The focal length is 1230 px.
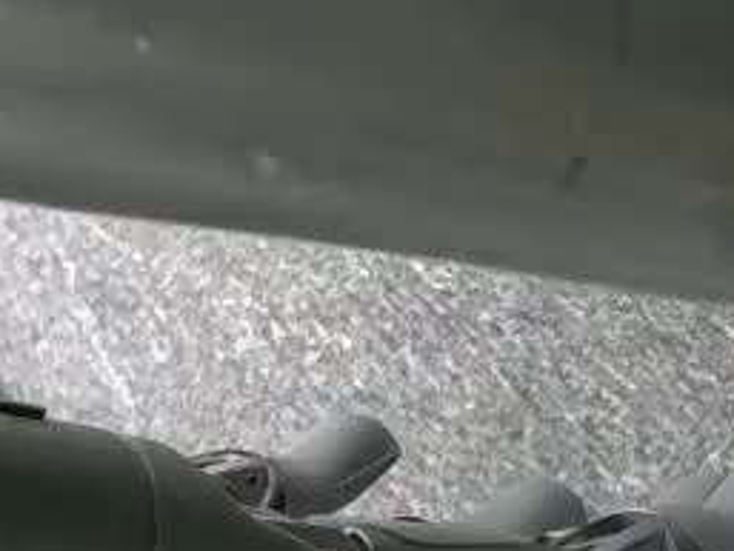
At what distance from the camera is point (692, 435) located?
83.2 cm

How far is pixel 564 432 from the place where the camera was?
916 mm

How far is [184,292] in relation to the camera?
132.8 centimetres

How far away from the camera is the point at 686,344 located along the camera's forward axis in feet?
2.80

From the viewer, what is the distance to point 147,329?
1.37 m

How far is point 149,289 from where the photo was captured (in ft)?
4.52
